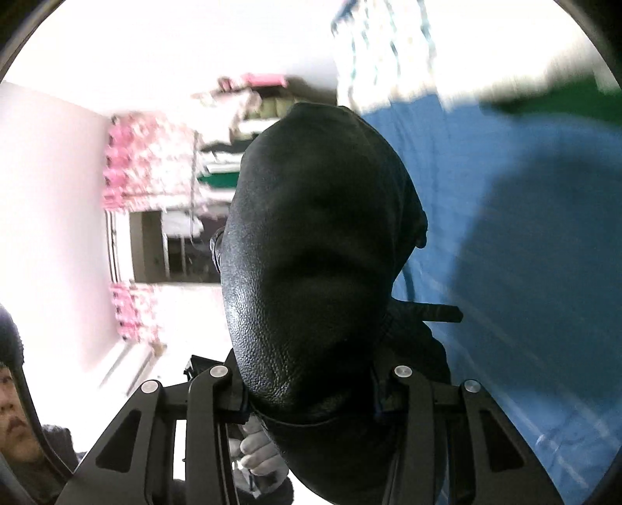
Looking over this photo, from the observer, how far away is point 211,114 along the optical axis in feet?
4.946

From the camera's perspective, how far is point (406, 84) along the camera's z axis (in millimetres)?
312

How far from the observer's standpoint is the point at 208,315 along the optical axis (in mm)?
2132

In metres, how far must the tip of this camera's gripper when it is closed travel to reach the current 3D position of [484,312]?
0.200

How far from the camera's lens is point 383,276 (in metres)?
0.085

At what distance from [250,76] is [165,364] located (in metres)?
2.693

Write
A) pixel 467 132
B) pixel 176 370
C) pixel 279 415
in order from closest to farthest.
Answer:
pixel 279 415 → pixel 467 132 → pixel 176 370

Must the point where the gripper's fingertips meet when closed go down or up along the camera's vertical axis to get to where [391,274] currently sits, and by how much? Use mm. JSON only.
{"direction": "up", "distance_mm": 32}

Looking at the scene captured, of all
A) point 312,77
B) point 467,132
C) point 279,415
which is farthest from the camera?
point 312,77

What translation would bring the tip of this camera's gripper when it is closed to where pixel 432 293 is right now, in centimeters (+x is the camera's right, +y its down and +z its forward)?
(16.8, 0.7, 17.0)

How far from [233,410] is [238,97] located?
6.478ft

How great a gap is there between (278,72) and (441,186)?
162.6 centimetres

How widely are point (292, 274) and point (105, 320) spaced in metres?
2.894

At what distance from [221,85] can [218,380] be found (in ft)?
6.900

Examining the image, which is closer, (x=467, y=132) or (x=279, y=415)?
(x=279, y=415)

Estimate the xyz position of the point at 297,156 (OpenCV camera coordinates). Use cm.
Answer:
(-0.4, -4.1, 8.6)

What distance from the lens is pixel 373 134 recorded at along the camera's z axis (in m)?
0.104

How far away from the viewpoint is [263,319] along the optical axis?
0.245 ft

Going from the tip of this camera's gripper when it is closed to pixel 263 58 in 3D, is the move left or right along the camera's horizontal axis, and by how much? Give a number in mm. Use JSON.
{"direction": "left", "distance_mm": 285}

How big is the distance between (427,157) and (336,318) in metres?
0.325

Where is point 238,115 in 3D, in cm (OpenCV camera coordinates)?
(-51.7, -108.1, 148.8)

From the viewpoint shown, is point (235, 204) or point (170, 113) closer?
point (235, 204)

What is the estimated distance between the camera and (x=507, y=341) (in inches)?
6.44

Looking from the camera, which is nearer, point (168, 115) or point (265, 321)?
point (265, 321)

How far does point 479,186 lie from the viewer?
8.20 inches

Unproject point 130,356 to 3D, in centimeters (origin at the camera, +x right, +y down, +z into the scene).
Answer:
(-181.6, 95.8, 181.1)

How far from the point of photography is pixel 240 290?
0.259 ft
